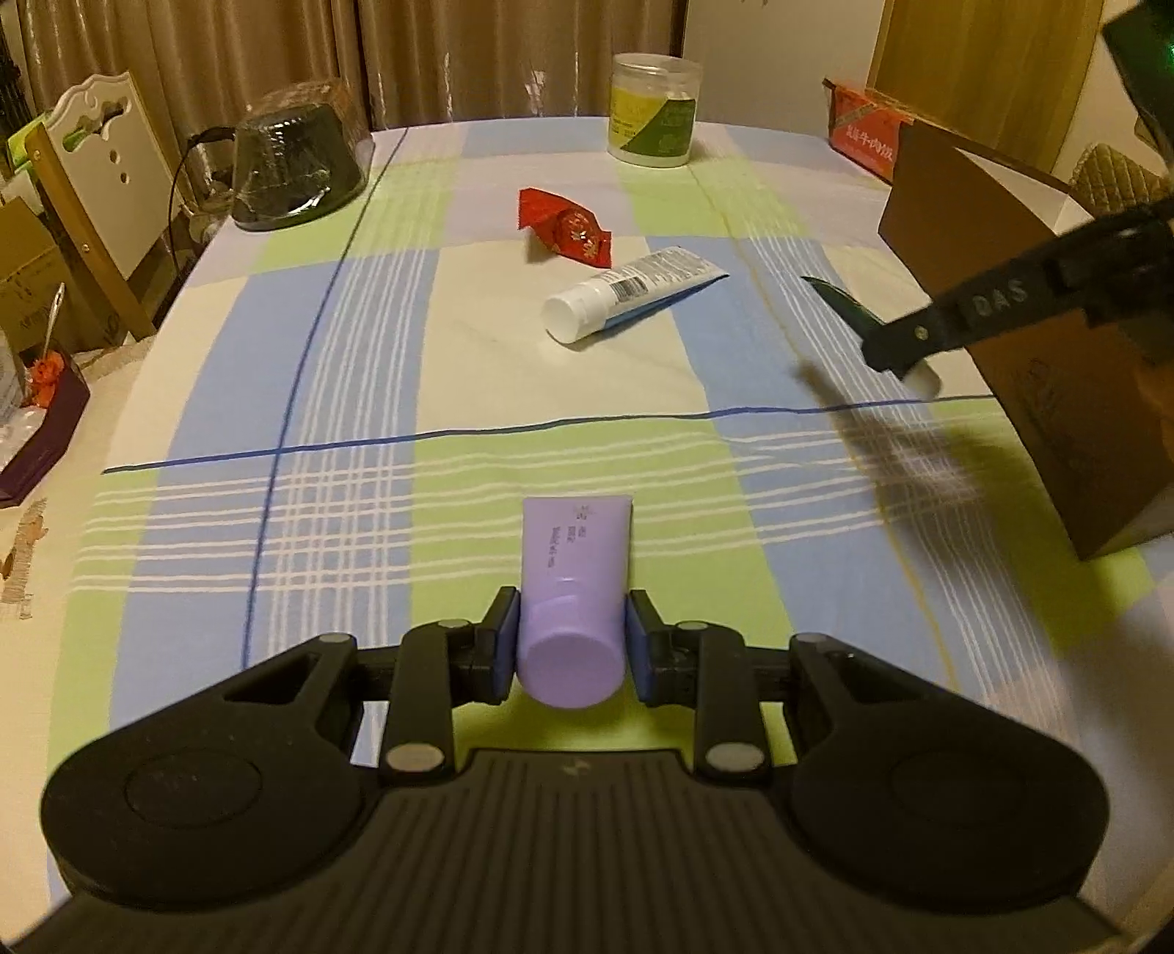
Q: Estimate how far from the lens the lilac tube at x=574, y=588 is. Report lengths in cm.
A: Roughly 13.1 cm from the viewpoint.
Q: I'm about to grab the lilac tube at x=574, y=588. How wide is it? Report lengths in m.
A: Looks like 0.026 m.
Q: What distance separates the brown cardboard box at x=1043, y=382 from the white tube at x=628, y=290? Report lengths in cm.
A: Roughly 26.5 cm in a straight line.
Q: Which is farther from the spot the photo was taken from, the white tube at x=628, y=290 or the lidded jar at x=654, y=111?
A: The lidded jar is more distant.
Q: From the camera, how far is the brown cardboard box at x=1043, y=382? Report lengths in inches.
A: 9.5 in.
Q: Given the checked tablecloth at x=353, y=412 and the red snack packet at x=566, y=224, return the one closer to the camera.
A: Going with the checked tablecloth.
